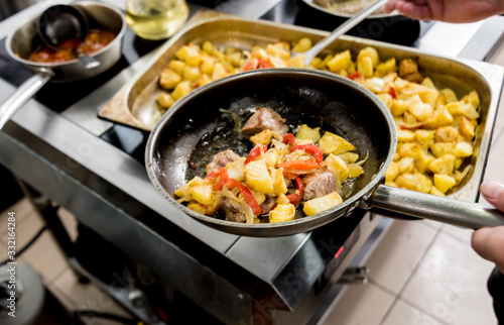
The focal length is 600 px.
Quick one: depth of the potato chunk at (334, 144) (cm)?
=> 69.8 cm.
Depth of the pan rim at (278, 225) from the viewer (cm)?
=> 57.3 cm.
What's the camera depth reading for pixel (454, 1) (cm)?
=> 84.5 cm.
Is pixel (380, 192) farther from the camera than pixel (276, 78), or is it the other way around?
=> Pixel (276, 78).
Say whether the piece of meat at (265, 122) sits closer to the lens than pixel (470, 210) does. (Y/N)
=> N.
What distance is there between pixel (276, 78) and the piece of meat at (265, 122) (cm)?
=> 5.9 cm.
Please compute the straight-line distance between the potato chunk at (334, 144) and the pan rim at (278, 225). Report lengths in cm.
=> 16.5 cm.
